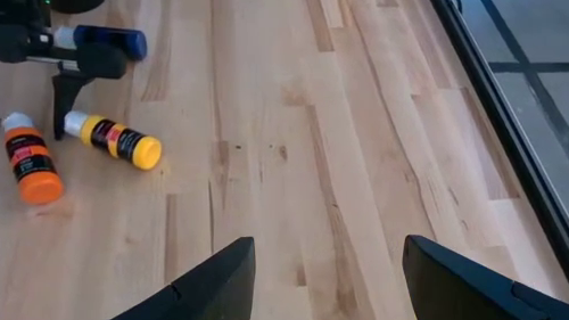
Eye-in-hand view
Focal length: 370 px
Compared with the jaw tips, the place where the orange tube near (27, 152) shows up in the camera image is higher.
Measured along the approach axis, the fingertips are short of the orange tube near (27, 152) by 9.8 inches.
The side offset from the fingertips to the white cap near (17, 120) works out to 11.9 inches to the left.
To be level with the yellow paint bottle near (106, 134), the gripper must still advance 10.8 inches.
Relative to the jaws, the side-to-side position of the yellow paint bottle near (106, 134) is 8.3 inches to the left.
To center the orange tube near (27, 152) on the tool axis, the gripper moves 10.9 inches to the left and 1.3 inches down.
